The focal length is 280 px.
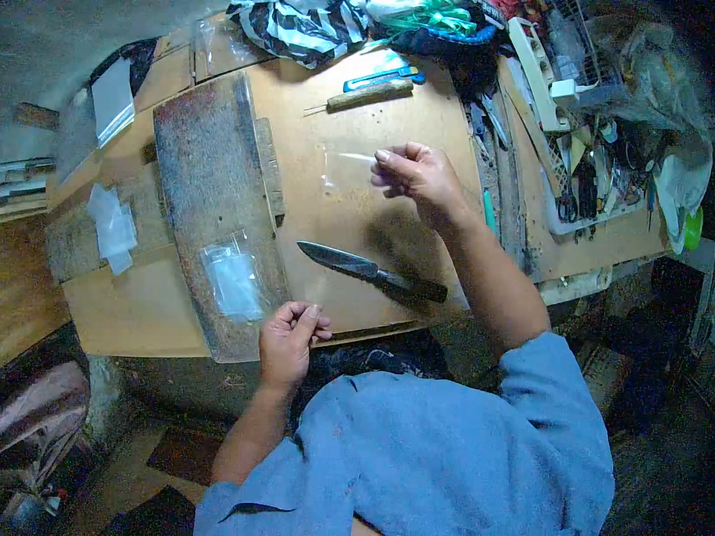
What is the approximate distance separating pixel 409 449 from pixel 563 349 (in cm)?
22.7

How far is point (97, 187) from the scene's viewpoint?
35.7 cm

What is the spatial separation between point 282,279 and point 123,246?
0.33 metres

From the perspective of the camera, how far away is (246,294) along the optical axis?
40.2 cm

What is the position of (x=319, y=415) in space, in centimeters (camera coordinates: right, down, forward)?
(-4.4, 18.9, 31.3)

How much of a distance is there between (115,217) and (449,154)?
2.029 ft

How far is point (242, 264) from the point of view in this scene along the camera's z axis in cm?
38.8

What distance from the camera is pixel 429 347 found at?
0.42 metres

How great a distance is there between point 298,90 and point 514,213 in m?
0.44

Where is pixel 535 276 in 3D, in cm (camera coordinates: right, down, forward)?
(35.6, 1.7, 46.3)

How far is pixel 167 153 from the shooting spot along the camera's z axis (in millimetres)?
336

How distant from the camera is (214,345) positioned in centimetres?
43.3

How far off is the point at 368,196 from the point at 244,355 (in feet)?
1.13

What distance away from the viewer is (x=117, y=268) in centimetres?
39.4

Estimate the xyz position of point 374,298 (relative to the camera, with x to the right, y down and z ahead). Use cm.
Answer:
(2.9, 5.0, 45.3)

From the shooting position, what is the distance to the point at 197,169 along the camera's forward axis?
13.77 inches

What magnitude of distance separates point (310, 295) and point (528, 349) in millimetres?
347

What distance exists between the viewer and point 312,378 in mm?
457
